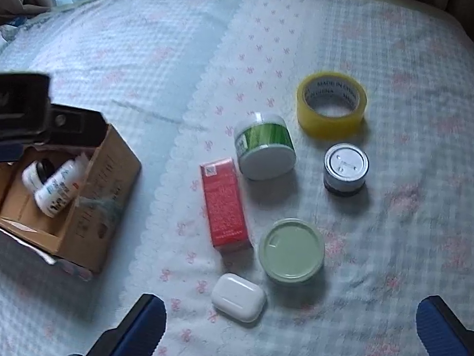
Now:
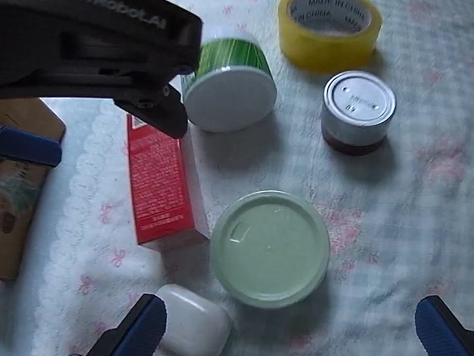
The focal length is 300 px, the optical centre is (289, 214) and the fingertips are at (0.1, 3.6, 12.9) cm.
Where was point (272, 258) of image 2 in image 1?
[292, 256]
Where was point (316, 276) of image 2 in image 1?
[315, 267]
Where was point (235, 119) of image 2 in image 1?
[270, 173]
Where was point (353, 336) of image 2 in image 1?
[339, 305]
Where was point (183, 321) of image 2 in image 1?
[237, 294]
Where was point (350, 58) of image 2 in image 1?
[344, 129]
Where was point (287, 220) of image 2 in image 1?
[302, 235]
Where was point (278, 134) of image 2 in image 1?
[296, 182]
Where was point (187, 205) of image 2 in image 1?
[244, 225]
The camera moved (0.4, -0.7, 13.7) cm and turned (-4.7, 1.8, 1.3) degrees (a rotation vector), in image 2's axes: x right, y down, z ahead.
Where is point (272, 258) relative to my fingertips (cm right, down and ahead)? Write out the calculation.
Match in image 1: (292, 256)
Lens distortion: small
Corrected for the turn = (292, 256) rotated by (4.7, -1.8, -1.3) degrees = (283, 231)
Parallax in y = 231 − 258 = -27 px
Pixels from centre = 231 − 214 = 17 px
Depth = (focal length × move down − pixels from centre × move ahead) ÷ parallax = (300 × (-0.7) − 17 × 13.7) ÷ (-27) = (-210 − 232.9) ÷ (-27) = -442.9 ÷ (-27) = 16.4 cm
Right of the camera = (x − centre x) × depth ÷ focal length = (272 − 289) × 16.4 ÷ 300 = -0.9 cm
Down from the camera = (y − centre y) × depth ÷ focal length = (258 − 214) × 16.4 ÷ 300 = 2.4 cm
Offset = (right, down, depth) − fingertips = (-0.9, 2.4, 16.4) − (0.1, 3.6, 12.9) = (-1.0, -1.2, 3.5) cm
Between the fingers? no
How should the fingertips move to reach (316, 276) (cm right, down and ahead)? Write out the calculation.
Match in image 1: (315, 267)
Lens distortion: small
Corrected for the turn = (315, 267) rotated by (4.7, -1.8, -1.3) degrees = (306, 241)
Parallax in y = 241 − 276 = -35 px
Pixels from centre = 241 − 214 = 27 px
Depth = (focal length × move down − pixels from centre × move ahead) ÷ parallax = (300 × (-0.7) − 27 × 13.7) ÷ (-35) = (-210 − 369.9) ÷ (-35) = -579.9 ÷ (-35) = 16.6 cm
Right of the camera = (x − centre x) × depth ÷ focal length = (316 − 289) × 16.6 ÷ 300 = 1.5 cm
Down from the camera = (y − centre y) × depth ÷ focal length = (276 − 214) × 16.6 ÷ 300 = 3.4 cm
Offset = (right, down, depth) − fingertips = (1.5, 3.4, 16.6) − (0.1, 3.6, 12.9) = (1.4, -0.2, 3.7) cm
Between the fingers? no
